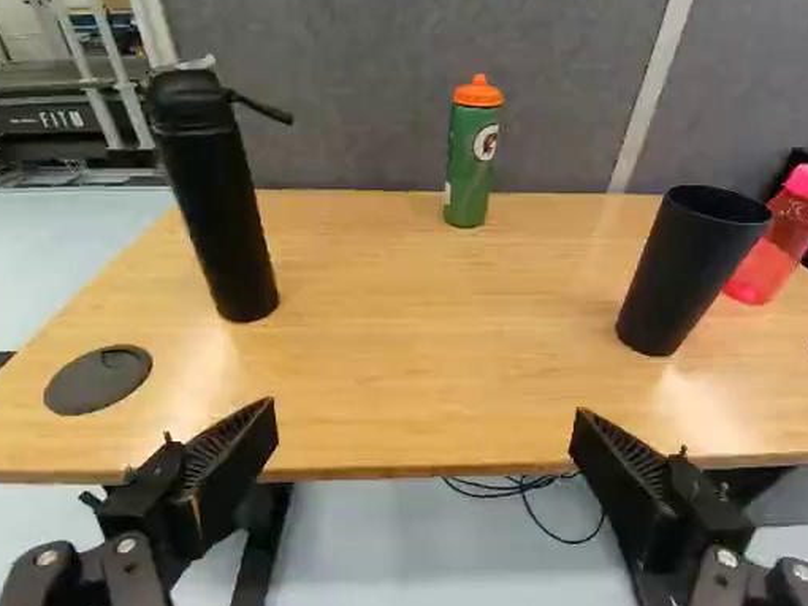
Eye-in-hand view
Operator: gripper aperture needed for the green bottle in centimetres?
Robot: 7.3
Operator: Which is the far one, the green bottle or the table?
Robot: green bottle
Operator: What's the camera's distance to the grey partition in centimetres?
Robot: 64.9
